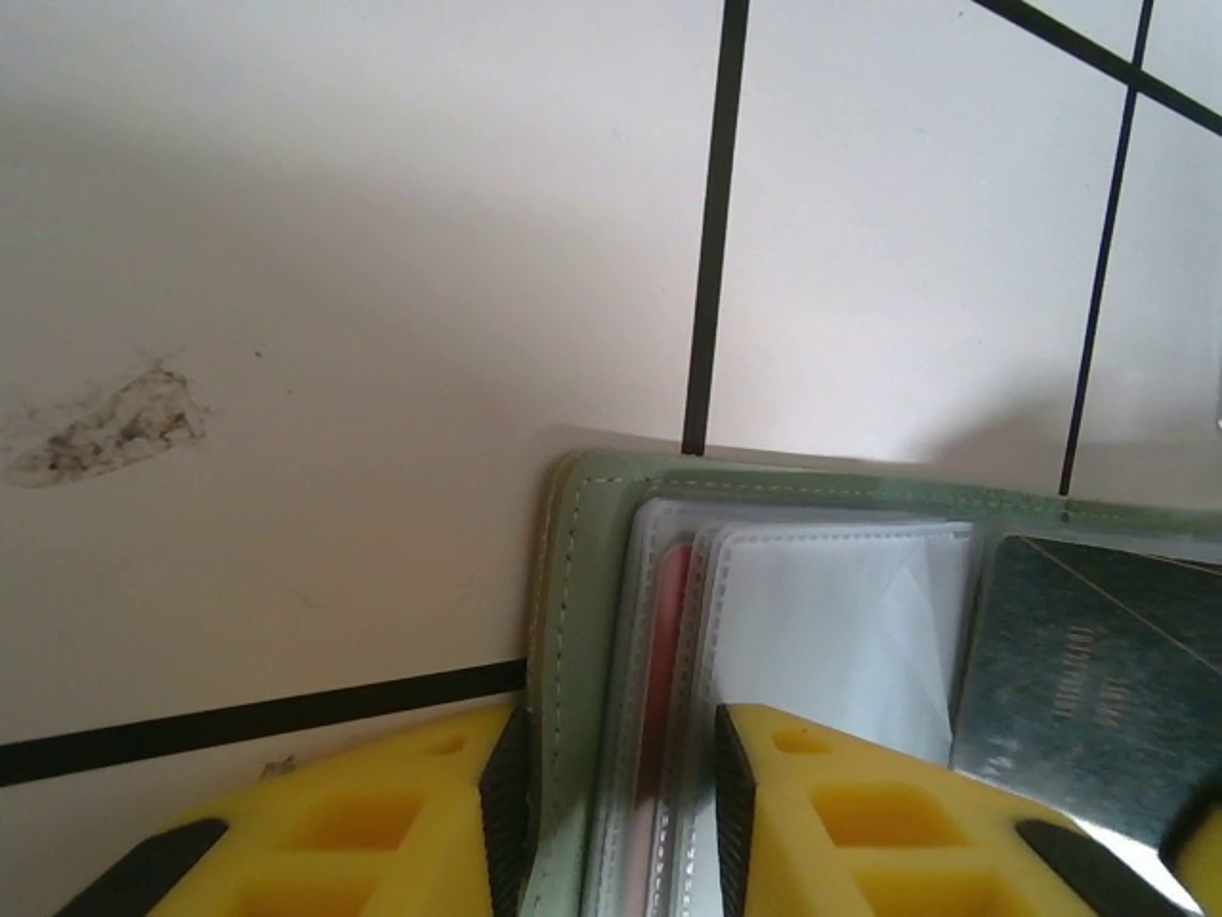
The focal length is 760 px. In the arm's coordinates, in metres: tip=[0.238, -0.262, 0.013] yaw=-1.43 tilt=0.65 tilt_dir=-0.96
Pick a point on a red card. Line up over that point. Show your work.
Red card: at (669, 650)
Going straight down, the gripper lands at: (618, 738)
Gap right in the image ≈ 0.007 m
Gap up in the image ≈ 0.011 m
Image right, in the arm's axes = (cos(yaw), sin(yaw)) = (cos(-1.43), sin(-1.43)) = (0.140, -0.990)
Image up, in the arm's axes = (-sin(yaw), cos(yaw)) = (0.990, 0.140)
Move = gap right * image right + gap up * image up = 0.007 * (0.140, -0.990) + 0.011 * (0.990, 0.140) = (0.012, -0.005) m
New position = tip + move = (0.238, -0.262) + (0.012, -0.005) = (0.250, -0.267) m
Length of the move = sqrt(0.012^2 + (-0.005)^2) = 0.013 m
Lined up already (within 0.02 m)? 0.013 < 0.02, so yes
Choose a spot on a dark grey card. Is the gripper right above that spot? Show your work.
Dark grey card: at (1089, 669)
Going straight down, the gripper lands at: (618, 738)
Gap right in the image ≈ 0.072 m
Gap up in the image ≈ -0.001 m
Image right, in the arm's axes = (cos(yaw), sin(yaw)) = (cos(-1.43), sin(-1.43)) = (0.140, -0.990)
Image up, in the arm's axes = (-sin(yaw), cos(yaw)) = (0.990, 0.140)
Move = gap right * image right + gap up * image up = 0.072 * (0.140, -0.990) + (-0.001) * (0.990, 0.140) = (0.009, -0.071) m
New position = tip + move = (0.238, -0.262) + (0.009, -0.071) = (0.247, -0.333) m
Length of the move = sqrt(0.009^2 + (-0.071)^2) = 0.072 m
Lined up (within 0.02 m)? 0.072 >= 0.02, so no
